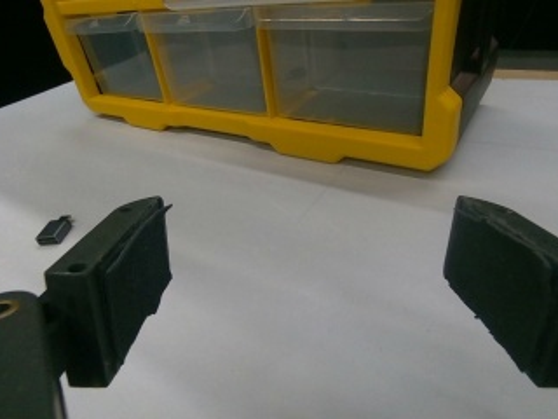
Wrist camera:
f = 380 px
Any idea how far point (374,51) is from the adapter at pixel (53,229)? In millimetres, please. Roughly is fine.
232

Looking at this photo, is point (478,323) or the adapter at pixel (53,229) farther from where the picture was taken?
adapter at pixel (53,229)

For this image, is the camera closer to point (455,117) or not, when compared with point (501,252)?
No

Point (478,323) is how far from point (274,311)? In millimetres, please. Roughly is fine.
88

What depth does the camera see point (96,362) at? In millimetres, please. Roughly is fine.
70

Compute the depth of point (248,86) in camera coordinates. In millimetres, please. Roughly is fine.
298

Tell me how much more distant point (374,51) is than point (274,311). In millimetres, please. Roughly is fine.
53

